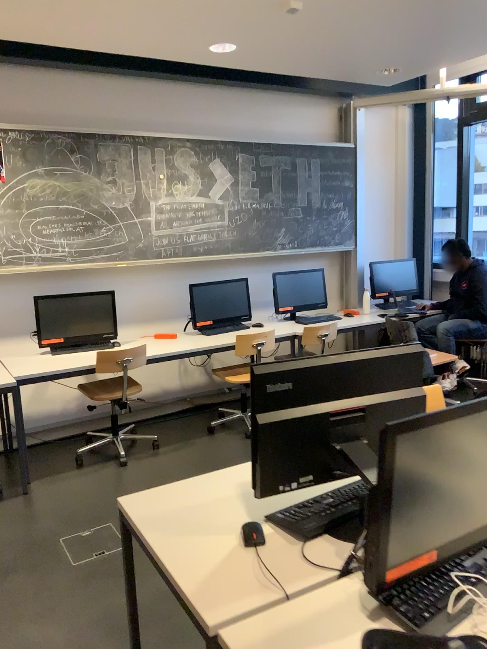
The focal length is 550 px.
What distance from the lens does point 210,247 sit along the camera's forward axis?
4814 mm

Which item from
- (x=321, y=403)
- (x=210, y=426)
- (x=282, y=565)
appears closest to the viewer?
(x=282, y=565)

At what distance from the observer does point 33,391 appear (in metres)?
4.48

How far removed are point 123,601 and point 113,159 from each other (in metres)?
3.19

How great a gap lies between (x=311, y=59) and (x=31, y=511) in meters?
3.66

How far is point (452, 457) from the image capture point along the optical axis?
1215 millimetres

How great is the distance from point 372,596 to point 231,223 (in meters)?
4.02

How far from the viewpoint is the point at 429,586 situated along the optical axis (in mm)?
1230

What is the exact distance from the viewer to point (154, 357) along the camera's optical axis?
4092mm

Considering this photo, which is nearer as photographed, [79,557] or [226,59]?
[79,557]

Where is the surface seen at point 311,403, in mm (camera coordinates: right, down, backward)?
(194, 227, -1569)

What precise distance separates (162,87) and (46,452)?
123 inches

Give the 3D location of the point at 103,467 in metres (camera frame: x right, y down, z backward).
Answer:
(-0.96, 0.98, -3.74)

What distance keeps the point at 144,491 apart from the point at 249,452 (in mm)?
454

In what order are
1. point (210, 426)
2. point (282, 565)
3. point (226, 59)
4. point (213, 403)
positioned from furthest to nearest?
point (213, 403) > point (210, 426) > point (226, 59) > point (282, 565)

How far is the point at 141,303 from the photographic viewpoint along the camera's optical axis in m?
4.82

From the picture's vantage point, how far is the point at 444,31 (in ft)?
11.8

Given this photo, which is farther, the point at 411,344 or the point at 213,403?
the point at 213,403

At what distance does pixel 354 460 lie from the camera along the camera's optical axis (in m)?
1.62

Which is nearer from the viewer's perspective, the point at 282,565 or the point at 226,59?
the point at 282,565

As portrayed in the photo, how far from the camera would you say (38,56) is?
4.00 metres

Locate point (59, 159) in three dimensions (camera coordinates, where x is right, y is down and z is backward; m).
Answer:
(-1.37, -1.23, -4.07)

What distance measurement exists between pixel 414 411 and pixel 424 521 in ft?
1.67
